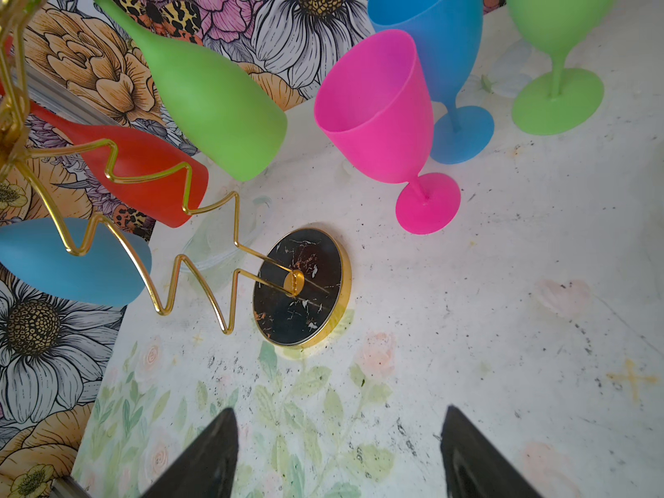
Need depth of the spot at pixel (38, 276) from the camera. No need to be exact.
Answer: 10 inches
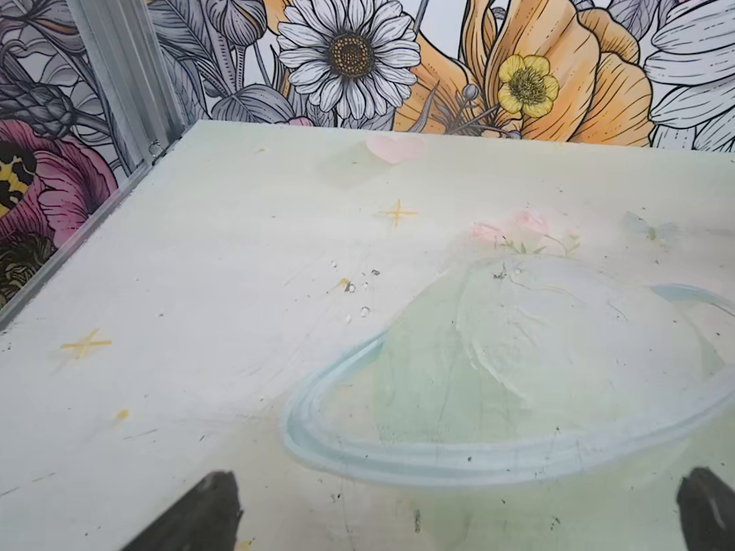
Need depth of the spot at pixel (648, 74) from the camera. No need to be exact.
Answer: 15 inches
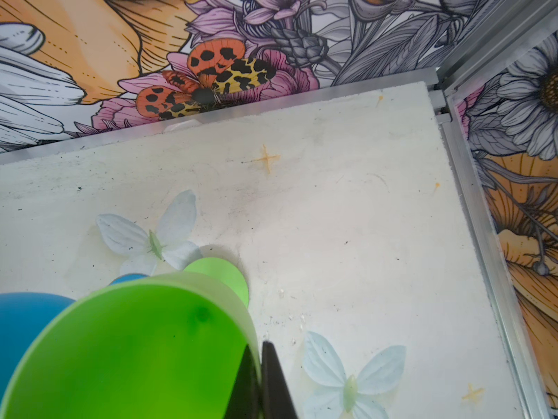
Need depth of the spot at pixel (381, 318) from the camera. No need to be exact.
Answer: 10 inches
